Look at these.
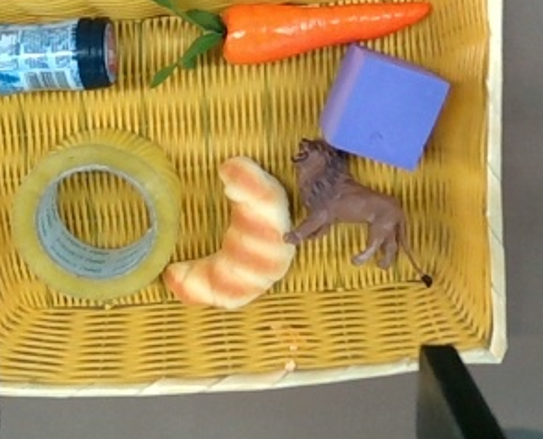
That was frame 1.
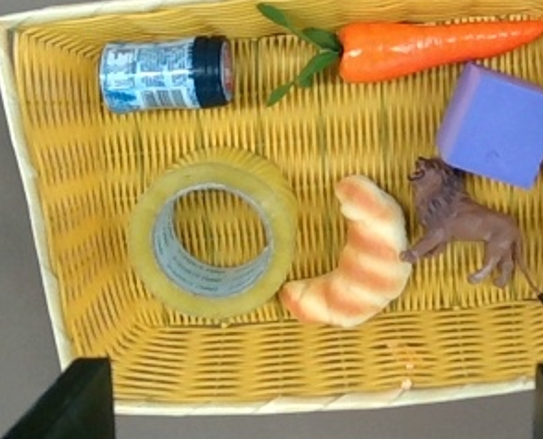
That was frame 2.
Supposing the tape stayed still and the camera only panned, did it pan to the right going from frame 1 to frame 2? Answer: no
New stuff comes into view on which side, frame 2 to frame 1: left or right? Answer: right
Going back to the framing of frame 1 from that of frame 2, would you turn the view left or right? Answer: right
